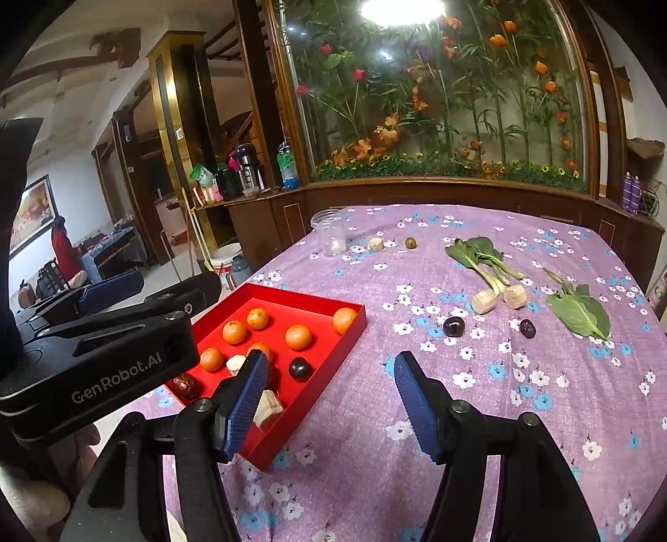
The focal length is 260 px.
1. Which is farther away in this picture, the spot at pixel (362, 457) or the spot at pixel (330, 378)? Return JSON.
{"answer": "spot at pixel (330, 378)"}
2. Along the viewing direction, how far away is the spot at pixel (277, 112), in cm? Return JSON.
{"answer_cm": 147.4}
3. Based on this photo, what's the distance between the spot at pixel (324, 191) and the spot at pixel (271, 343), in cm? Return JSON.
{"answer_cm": 133.3}
